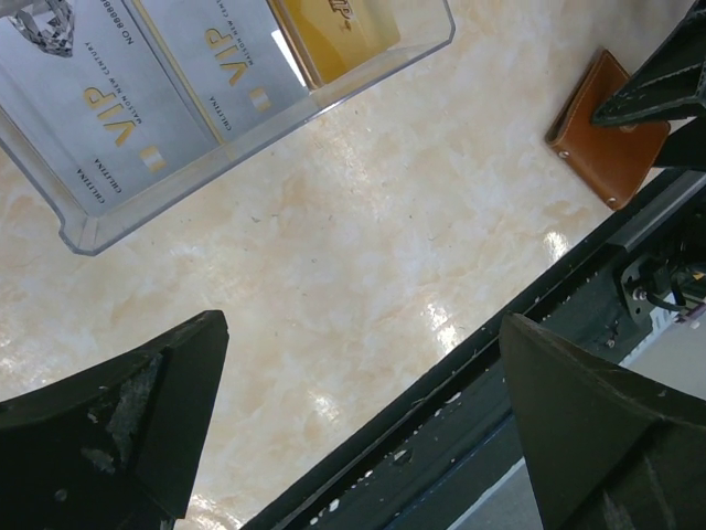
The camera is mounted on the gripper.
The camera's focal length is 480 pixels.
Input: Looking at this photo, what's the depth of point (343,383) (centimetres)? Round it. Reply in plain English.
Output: The depth of point (343,383) is 34cm.
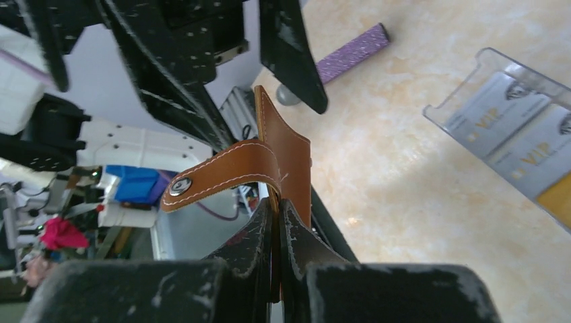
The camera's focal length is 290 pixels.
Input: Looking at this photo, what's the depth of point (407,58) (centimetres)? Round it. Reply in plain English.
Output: The depth of point (407,58) is 45cm.
